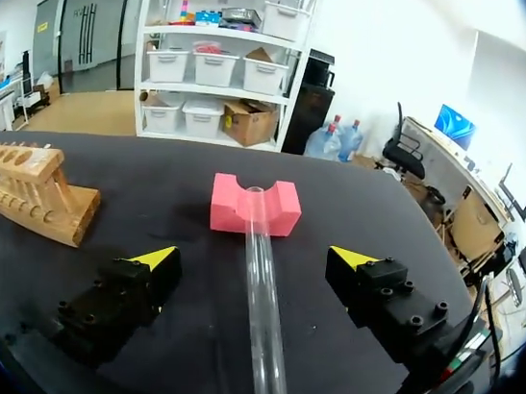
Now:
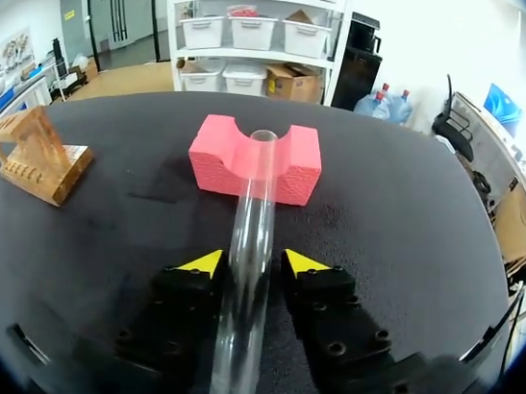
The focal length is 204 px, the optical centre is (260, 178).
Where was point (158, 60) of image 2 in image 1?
[118, 87]
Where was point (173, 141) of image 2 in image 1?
[175, 189]
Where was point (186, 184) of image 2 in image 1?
[195, 225]
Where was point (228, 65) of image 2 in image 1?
[188, 100]
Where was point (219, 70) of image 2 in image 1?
[179, 105]
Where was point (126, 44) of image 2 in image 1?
[89, 67]
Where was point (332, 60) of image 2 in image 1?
[287, 96]
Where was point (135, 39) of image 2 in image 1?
[98, 63]
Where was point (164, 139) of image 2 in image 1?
[167, 187]
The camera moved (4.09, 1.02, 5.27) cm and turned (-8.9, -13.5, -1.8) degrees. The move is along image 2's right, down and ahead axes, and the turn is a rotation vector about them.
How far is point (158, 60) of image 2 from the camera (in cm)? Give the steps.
In image 1: (118, 87)
Lens distortion: too large to triangulate
Estimated depth ≈ 267.6 cm
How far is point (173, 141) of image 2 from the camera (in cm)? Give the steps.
In image 1: (175, 189)
Lens distortion: too large to triangulate
Estimated depth ≈ 18.1 cm
